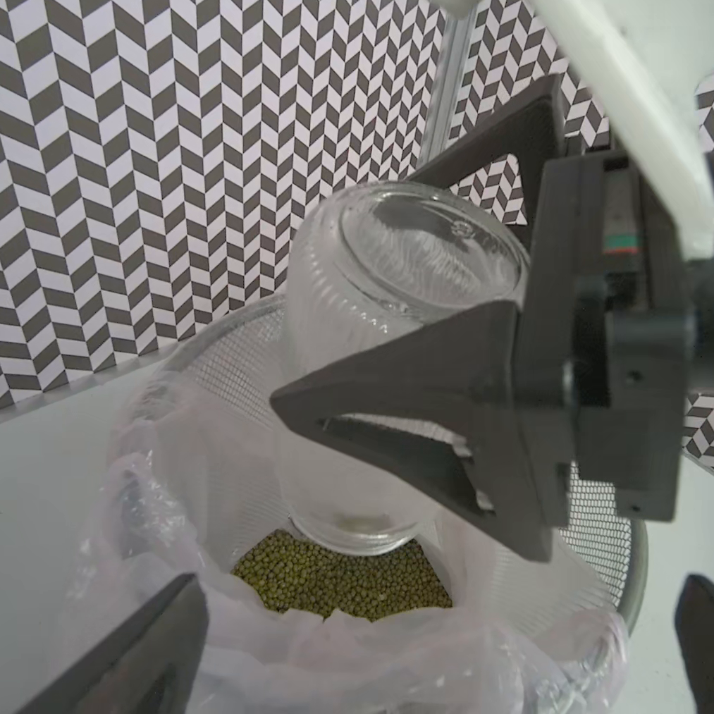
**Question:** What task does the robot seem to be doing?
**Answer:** It seems to be emptying a container of small green beans into a lined mesh basket.

**Question:** how far is the mung beans seen at [346, 582] away from the gripper tips
**Answer:** 30.2 cm

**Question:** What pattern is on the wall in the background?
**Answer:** A black, white and grey zigzag pattern

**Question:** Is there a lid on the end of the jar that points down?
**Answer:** No, it's open.

